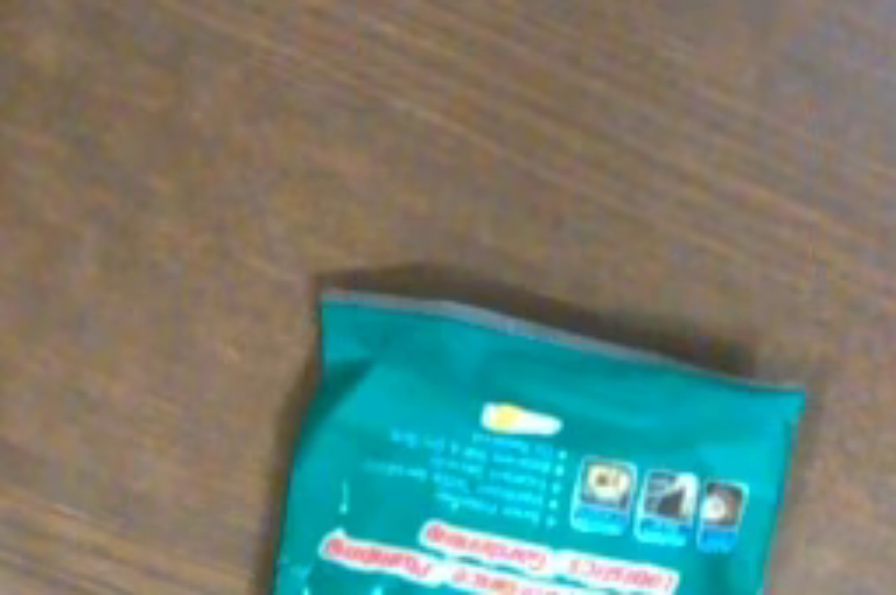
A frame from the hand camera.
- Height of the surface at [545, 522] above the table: 23 mm
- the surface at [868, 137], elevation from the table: 0 mm
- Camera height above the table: 338 mm
